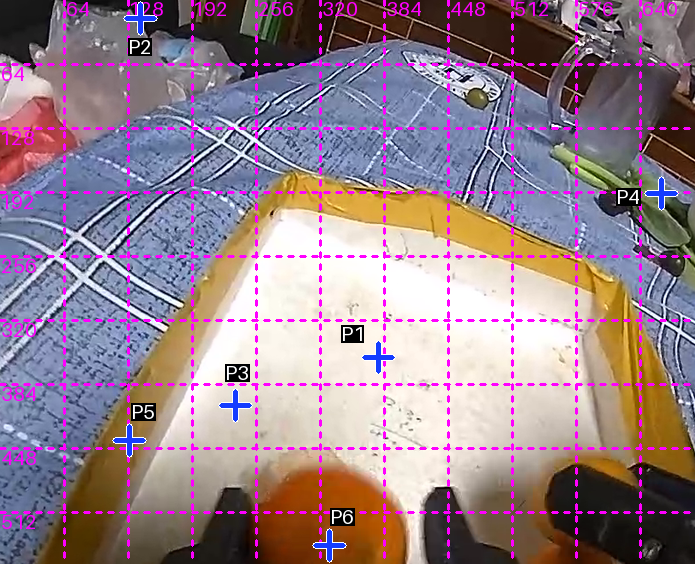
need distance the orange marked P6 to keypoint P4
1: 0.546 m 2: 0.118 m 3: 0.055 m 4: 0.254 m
1
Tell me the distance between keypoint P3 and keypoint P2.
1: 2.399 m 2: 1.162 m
2
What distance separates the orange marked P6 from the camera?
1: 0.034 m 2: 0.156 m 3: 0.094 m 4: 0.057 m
3
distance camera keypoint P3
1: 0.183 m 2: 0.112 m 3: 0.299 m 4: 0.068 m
1
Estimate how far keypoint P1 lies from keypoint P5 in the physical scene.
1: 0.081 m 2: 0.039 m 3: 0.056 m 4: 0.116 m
4
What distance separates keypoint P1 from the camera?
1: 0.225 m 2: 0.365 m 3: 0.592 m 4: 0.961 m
1
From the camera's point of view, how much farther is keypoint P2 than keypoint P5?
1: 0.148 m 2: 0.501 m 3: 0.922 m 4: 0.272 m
3
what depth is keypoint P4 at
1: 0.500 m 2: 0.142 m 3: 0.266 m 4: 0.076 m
1
